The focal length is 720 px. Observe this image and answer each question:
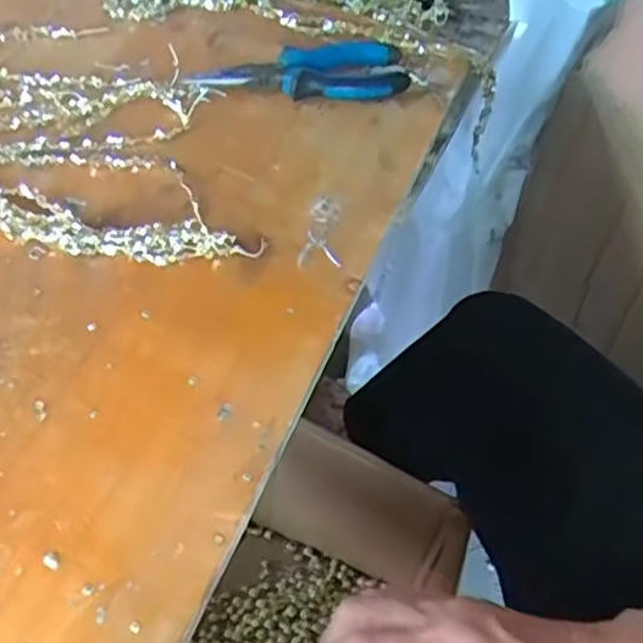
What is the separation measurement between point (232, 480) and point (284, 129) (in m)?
0.246

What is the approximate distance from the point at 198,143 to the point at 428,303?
0.479 m

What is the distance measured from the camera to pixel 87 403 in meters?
0.360

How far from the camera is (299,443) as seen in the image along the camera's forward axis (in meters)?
0.704

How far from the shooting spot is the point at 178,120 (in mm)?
477

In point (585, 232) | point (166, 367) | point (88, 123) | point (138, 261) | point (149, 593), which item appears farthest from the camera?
point (585, 232)

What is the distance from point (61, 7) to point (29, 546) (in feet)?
1.361

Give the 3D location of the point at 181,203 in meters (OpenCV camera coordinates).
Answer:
(-0.086, -0.073, 0.438)

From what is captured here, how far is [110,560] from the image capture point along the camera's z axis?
317 mm

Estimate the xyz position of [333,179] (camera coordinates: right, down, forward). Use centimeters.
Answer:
(0.8, -9.1, 45.8)

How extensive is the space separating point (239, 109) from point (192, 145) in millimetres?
44

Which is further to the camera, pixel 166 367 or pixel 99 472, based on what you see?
pixel 166 367

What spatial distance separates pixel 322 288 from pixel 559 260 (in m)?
0.458

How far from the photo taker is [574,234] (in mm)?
754

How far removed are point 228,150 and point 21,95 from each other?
0.151 meters

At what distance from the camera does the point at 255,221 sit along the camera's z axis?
0.438 m

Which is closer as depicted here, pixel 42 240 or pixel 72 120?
pixel 42 240

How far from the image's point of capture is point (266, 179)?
0.457 meters

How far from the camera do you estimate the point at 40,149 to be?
1.475 feet

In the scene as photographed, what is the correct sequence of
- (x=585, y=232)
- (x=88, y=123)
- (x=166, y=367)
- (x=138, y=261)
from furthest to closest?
(x=585, y=232) > (x=88, y=123) > (x=138, y=261) > (x=166, y=367)

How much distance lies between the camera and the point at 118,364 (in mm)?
374

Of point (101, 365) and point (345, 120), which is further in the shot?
point (345, 120)

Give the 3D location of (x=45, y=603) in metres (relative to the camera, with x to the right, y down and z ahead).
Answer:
(-0.117, 0.119, 0.305)
